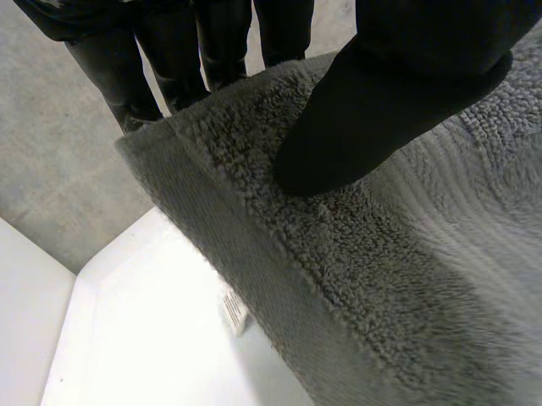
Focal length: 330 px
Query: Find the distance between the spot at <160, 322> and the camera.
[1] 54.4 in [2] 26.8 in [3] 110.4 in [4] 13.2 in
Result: 4
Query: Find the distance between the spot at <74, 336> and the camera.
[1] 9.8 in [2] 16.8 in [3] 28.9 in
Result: 2
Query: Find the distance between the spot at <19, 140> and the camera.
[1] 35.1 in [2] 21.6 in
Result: 2
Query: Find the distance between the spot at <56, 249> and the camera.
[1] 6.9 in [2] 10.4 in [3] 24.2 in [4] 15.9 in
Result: 3
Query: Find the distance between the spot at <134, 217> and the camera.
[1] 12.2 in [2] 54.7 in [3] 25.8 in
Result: 3
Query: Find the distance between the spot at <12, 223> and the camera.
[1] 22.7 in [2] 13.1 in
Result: 1
